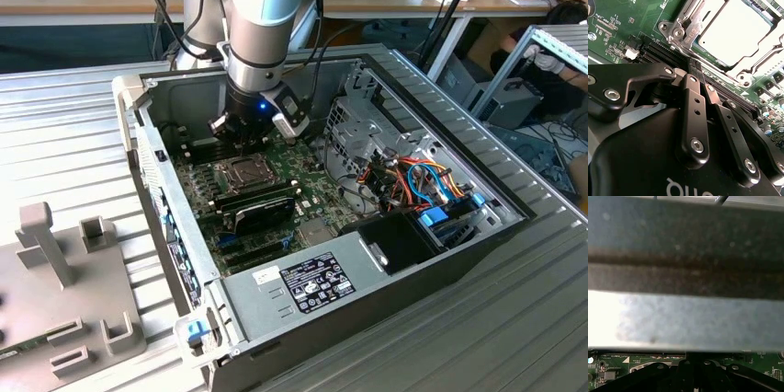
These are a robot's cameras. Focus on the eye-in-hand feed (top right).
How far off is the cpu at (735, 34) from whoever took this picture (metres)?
0.125 metres.
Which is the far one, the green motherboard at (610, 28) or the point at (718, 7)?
The green motherboard at (610, 28).
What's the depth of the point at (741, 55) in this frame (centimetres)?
13.7 centimetres.
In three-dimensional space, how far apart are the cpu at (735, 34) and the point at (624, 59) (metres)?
0.103 metres.
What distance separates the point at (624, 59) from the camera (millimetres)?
155 millimetres.
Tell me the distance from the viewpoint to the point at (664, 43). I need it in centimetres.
14.5 centimetres.
